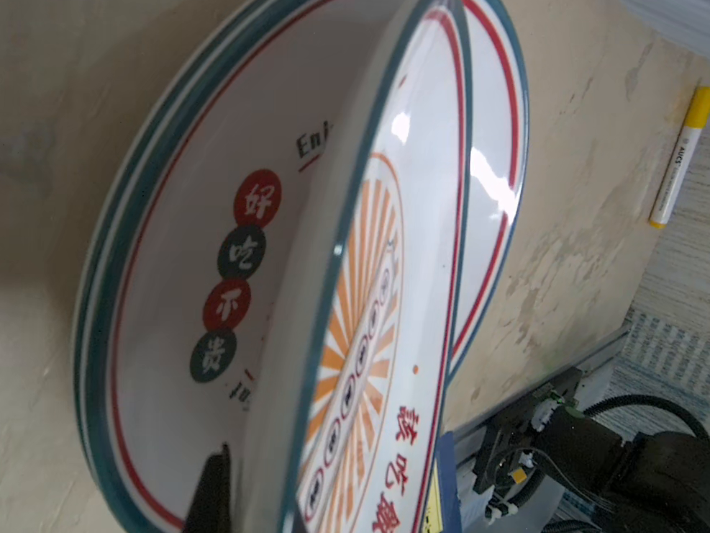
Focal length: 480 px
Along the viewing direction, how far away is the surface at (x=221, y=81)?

about 10.0 cm

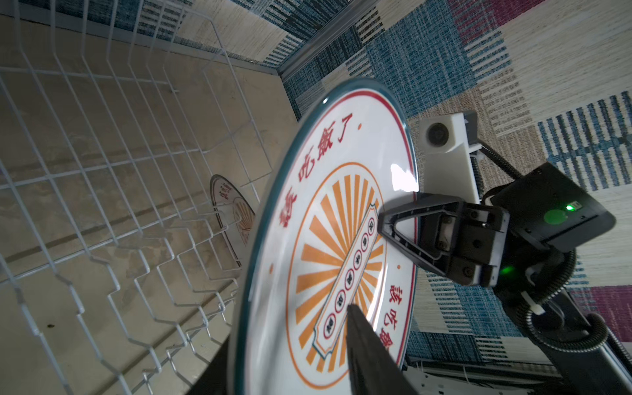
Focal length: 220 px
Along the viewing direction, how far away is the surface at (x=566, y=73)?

about 42.7 cm

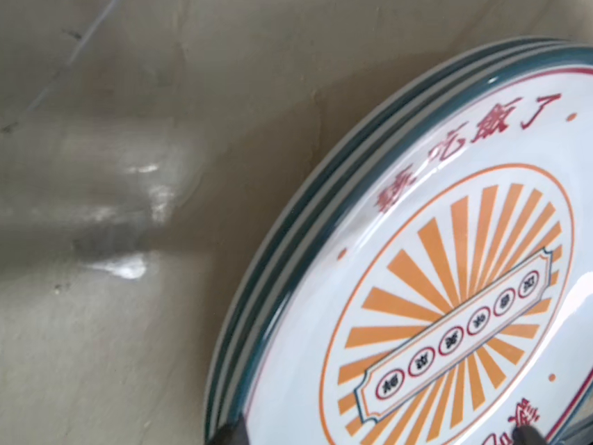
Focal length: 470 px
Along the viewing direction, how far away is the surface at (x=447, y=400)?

about 19.0 cm

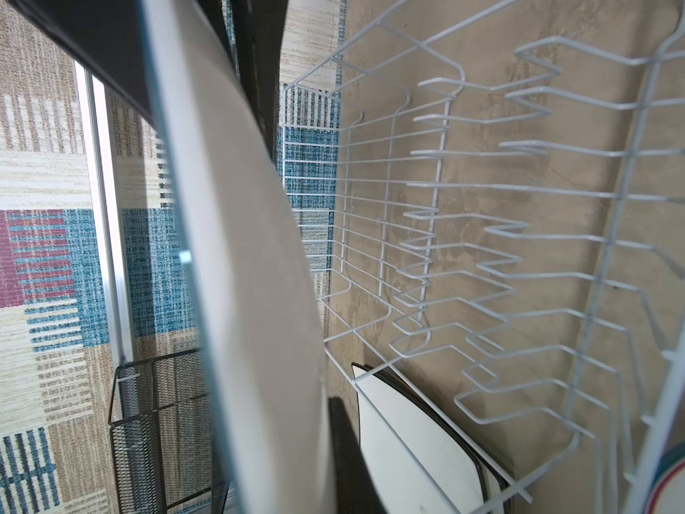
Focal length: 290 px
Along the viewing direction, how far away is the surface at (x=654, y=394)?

about 20.5 cm

